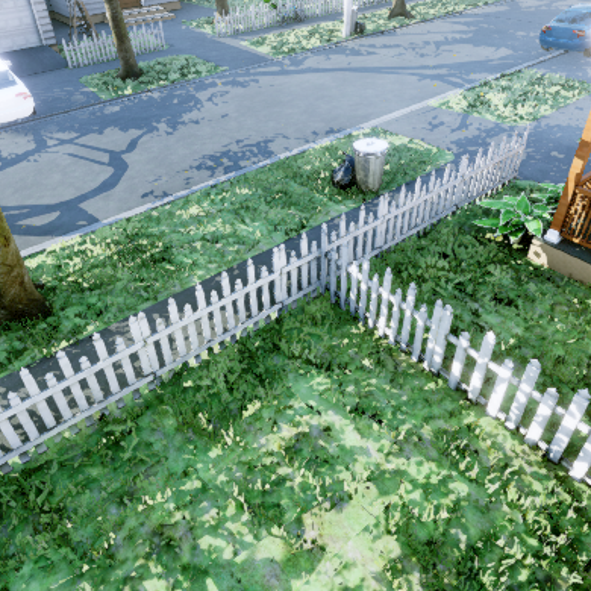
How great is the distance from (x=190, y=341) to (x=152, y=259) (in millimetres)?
2052

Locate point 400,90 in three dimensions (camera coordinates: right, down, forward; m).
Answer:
(3.25, -6.41, 14.60)

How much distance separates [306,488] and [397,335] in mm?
2270

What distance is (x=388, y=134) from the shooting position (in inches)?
474

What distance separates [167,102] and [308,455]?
12514 mm

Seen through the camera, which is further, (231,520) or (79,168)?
(79,168)

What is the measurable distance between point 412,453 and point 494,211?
5.44m

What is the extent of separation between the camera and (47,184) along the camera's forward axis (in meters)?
10.5

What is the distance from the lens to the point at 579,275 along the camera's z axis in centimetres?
732

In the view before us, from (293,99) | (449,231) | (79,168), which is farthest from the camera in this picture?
(293,99)

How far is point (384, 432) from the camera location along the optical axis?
5.57 meters

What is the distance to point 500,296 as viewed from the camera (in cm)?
720

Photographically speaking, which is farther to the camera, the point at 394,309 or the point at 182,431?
the point at 394,309

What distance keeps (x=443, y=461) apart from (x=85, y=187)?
8967 mm

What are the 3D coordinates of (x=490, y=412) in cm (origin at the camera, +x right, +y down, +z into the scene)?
(214, 127, 567)

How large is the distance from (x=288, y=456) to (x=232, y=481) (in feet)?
2.02

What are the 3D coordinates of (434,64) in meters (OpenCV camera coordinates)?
(4.87, -8.18, 16.51)

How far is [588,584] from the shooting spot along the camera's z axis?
14.8ft

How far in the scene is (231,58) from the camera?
1771 cm

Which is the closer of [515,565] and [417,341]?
[515,565]

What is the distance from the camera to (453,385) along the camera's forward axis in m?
5.95

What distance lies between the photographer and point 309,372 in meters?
6.24

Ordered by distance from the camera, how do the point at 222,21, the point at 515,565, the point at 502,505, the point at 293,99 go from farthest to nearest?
1. the point at 222,21
2. the point at 293,99
3. the point at 502,505
4. the point at 515,565
